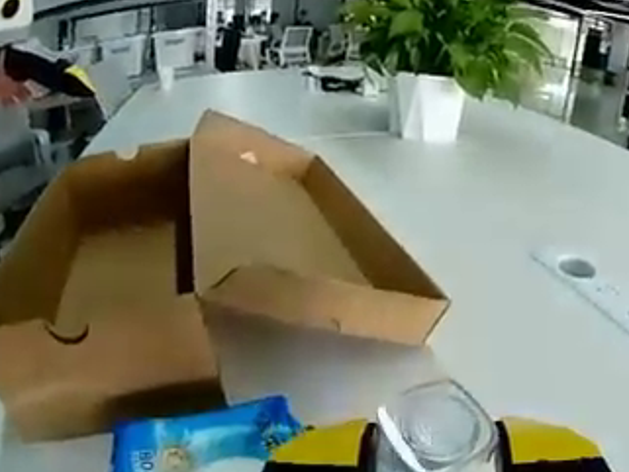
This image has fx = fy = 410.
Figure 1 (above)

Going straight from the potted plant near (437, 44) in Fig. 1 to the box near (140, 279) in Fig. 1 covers 56.1 centimeters.
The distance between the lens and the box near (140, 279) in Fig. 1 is 36.9 centimeters.
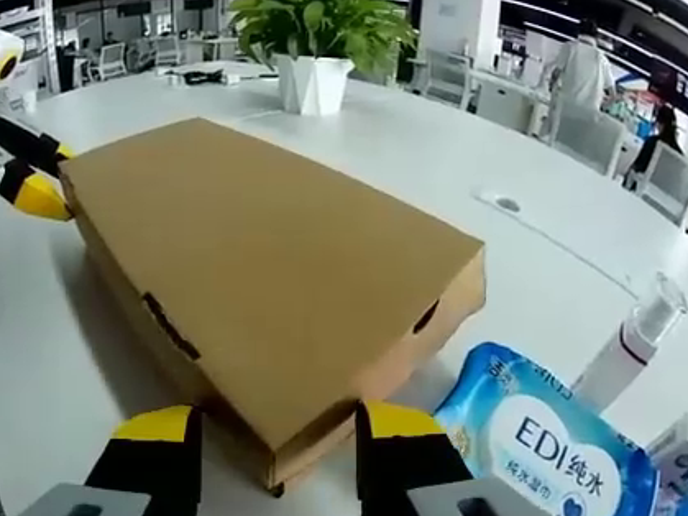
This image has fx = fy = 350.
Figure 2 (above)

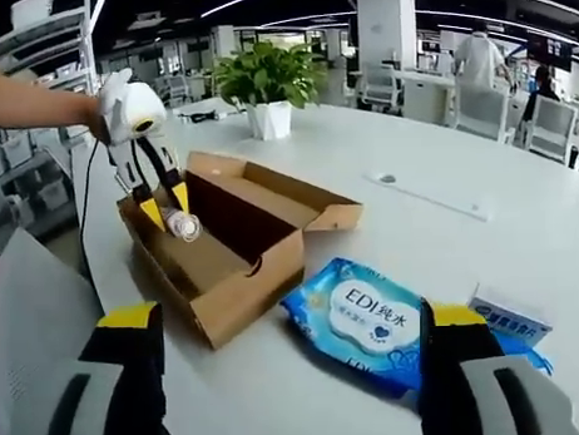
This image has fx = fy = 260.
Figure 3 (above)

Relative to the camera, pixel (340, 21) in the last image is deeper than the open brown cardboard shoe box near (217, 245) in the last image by 462.7 centimeters.
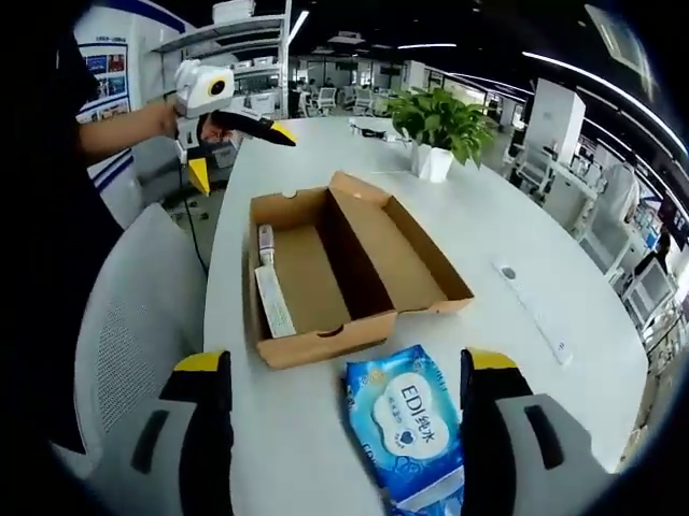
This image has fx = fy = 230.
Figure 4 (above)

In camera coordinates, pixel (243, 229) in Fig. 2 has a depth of 16.1 centimeters.
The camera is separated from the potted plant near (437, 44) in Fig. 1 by 61.1 centimeters.
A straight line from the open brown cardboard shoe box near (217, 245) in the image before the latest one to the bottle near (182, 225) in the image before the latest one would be 14.2 centimeters long.
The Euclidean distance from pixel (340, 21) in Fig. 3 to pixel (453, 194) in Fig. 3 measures 658.9 centimeters.
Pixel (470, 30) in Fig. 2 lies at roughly 433.1 centimeters from the camera.
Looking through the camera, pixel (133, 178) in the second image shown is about 19.6 centimeters away.
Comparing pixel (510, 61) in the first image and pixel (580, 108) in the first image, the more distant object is pixel (580, 108) in the first image.
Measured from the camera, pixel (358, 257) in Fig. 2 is 15.3 centimeters away.
